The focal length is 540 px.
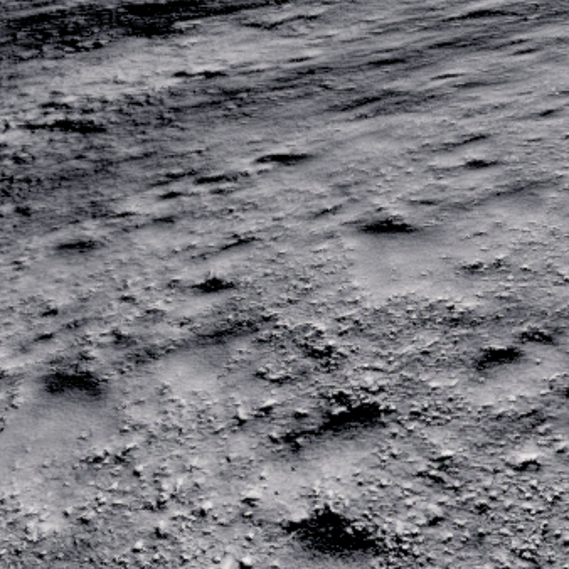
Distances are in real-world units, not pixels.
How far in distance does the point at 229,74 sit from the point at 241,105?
12.7 feet

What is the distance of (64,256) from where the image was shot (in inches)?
384

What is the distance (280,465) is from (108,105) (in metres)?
16.7

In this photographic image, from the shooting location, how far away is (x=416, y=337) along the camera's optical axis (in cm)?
496

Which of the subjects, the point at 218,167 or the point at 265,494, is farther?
the point at 218,167

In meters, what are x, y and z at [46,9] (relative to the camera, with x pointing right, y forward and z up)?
(-13.72, 36.27, 16.35)

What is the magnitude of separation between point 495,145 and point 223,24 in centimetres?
2082

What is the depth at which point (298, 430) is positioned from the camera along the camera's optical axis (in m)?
4.54

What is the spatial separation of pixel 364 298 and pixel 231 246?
2813mm

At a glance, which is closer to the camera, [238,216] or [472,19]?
[238,216]

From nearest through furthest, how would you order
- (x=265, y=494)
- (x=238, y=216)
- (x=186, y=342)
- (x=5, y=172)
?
(x=265, y=494)
(x=186, y=342)
(x=238, y=216)
(x=5, y=172)

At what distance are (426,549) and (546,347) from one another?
2.01 meters

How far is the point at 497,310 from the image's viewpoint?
15.9ft

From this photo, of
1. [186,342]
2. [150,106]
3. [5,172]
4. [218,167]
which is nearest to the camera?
[186,342]

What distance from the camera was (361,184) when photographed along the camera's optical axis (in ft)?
27.4

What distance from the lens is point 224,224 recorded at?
8.75m

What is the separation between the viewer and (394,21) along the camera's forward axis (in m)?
18.2

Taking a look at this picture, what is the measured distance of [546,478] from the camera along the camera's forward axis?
331 centimetres

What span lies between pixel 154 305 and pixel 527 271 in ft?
15.2

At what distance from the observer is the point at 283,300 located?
6.32 meters

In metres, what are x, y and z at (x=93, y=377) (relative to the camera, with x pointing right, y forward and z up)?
(-2.02, 6.35, -1.05)

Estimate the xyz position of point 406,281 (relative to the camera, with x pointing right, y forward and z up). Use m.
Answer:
(1.36, 5.77, 0.02)
